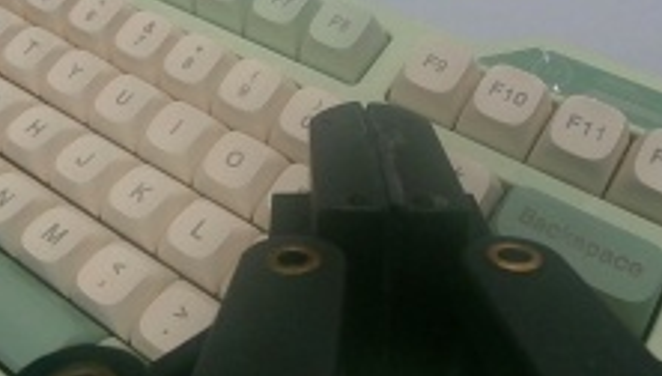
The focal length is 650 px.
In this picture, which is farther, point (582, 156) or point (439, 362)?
point (582, 156)

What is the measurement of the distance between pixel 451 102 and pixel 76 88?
9.8 cm

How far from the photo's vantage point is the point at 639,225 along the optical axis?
0.139 meters

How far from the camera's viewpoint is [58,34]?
0.187 meters

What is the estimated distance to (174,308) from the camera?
135mm

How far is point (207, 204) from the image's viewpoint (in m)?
0.150

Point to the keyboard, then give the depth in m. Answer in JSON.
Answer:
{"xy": [58, 88], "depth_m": 0.172}

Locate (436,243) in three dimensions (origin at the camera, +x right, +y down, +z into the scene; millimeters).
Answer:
(12, 6, 74)

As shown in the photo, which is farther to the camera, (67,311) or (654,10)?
(654,10)

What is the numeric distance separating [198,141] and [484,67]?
7.3 cm

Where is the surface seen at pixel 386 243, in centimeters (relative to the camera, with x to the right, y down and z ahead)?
(0.6, 0.6, 7.5)

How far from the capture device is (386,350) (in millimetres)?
81

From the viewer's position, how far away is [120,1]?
18.2 centimetres

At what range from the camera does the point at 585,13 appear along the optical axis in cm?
22.1

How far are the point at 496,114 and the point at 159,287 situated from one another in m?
0.085

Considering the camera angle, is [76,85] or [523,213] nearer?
[523,213]

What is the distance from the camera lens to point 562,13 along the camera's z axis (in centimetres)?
22.1

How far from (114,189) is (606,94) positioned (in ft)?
0.397
